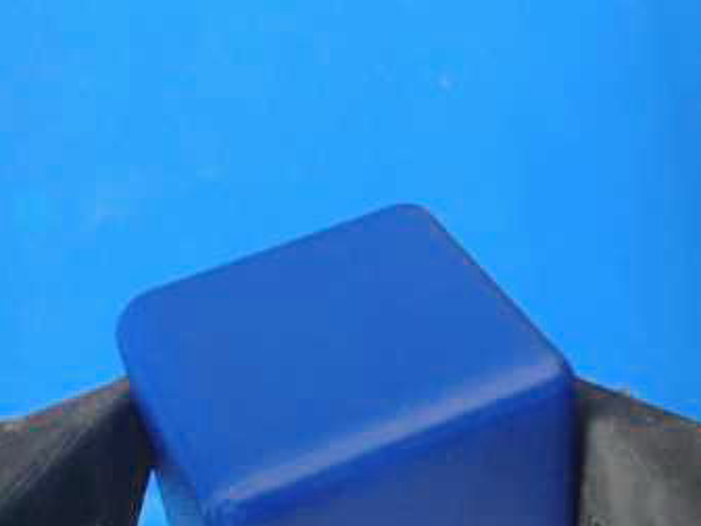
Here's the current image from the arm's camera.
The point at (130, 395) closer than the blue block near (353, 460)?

nope

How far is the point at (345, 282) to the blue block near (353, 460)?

about 0.028 metres

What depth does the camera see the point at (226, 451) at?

about 0.126 metres

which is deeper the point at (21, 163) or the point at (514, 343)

the point at (21, 163)

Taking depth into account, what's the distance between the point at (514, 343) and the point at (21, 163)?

about 0.298 metres

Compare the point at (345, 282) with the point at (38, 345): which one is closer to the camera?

the point at (345, 282)

